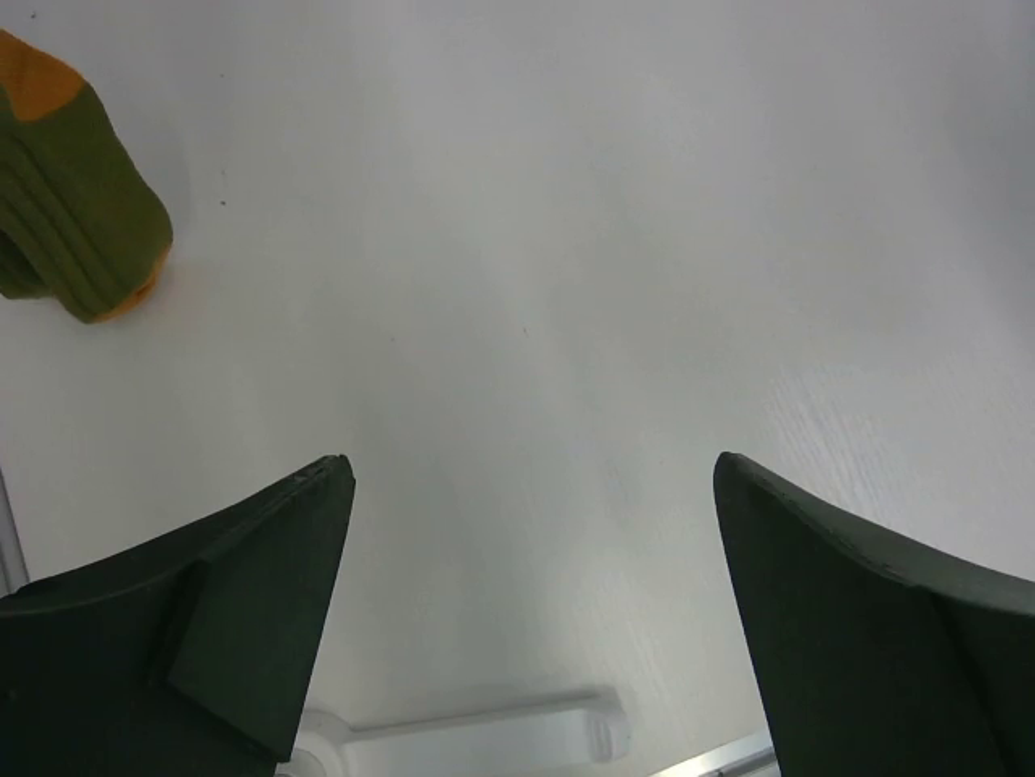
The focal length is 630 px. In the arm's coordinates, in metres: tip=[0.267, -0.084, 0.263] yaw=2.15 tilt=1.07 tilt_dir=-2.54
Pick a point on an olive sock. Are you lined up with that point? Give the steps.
Olive sock: pixel (73, 195)
Going straight down, the gripper lands at: (550, 499)
Offset right in the picture ≈ -0.229 m
Offset up in the picture ≈ 0.141 m
Picture right, in the arm's axes = (cos(yaw), sin(yaw)) = (cos(2.15), sin(2.15)) = (-0.547, 0.837)
Picture up, in the arm's axes = (-sin(yaw), cos(yaw)) = (-0.837, -0.547)
Move = offset right × picture right + offset up × picture up = -0.229 × (-0.547, 0.837) + 0.141 × (-0.837, -0.547) = (0.007, -0.269) m
Goal = tip + move = (0.267, -0.084) + (0.007, -0.269) = (0.274, -0.353) m
Length of the move = √(0.007² + (-0.269)²) = 0.269 m
Lined up (within 0.02 m)? 0.269 ≥ 0.02, so no
